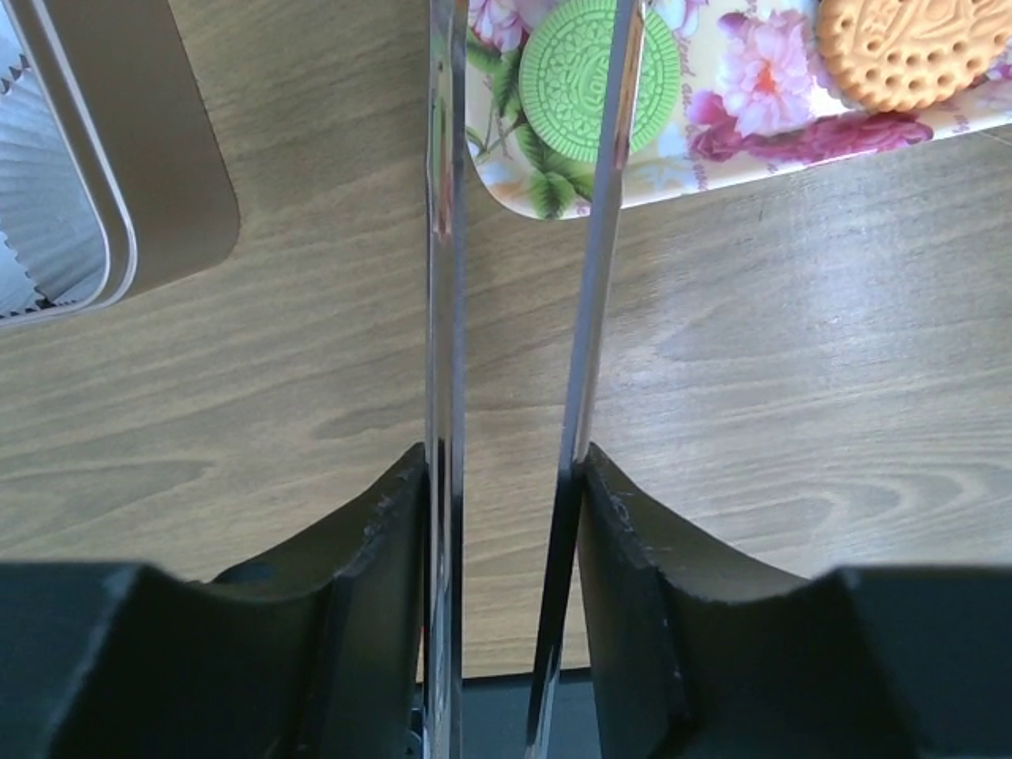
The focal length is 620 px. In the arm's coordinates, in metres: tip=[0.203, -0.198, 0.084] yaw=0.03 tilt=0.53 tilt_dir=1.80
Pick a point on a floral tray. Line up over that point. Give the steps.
Floral tray: at (761, 111)
Where the gripper would land: (531, 358)
Gap right in the picture ~ 0.067 m
Gap up in the picture ~ 0.079 m
Picture right, in the arm's axes = (cos(yaw), sin(yaw)) = (cos(0.03), sin(0.03)) = (1.000, 0.030)
Picture up, in the arm's axes = (-sin(yaw), cos(yaw)) = (-0.030, 1.000)
Move = gap right * picture right + gap up * picture up = 0.067 * (1.000, 0.030) + 0.079 * (-0.030, 1.000) = (0.065, 0.081) m
Goal = tip + move = (0.203, -0.198) + (0.065, 0.081) = (0.268, -0.117) m
Length of the move = sqrt(0.065**2 + 0.081**2) = 0.104 m
Already lined up (within 0.02 m)? 0.104 >= 0.02, so no
